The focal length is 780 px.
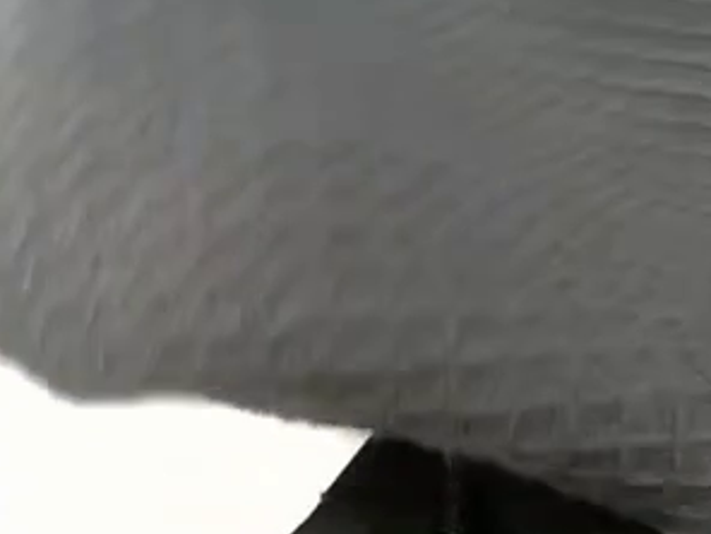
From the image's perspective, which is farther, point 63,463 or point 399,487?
point 63,463

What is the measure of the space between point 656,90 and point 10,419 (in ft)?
0.332

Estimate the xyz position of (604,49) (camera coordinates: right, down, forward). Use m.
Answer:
(0.029, -0.026, 0.093)

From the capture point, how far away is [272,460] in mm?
114

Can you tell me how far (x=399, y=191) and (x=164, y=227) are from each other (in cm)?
2.8

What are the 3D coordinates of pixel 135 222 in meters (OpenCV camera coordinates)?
(-0.026, -0.005, 0.094)

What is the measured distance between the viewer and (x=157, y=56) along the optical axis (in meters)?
0.094

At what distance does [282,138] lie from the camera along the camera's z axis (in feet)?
0.303

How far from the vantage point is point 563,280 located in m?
0.091

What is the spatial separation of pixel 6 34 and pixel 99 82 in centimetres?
1.4

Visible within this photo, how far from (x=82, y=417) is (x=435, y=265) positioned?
0.197ft

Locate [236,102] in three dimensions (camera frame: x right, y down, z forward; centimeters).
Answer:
(-1.4, -1.9, 9.3)

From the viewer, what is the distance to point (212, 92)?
0.305 feet

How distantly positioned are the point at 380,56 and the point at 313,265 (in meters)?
0.026

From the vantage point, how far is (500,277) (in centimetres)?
9.1

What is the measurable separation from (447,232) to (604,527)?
0.038 metres

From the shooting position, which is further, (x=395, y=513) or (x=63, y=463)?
(x=63, y=463)

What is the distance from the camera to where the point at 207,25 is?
93mm

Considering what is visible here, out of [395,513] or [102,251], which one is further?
[102,251]

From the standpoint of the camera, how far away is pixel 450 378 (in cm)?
9.1

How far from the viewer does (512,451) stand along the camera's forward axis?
0.085 m
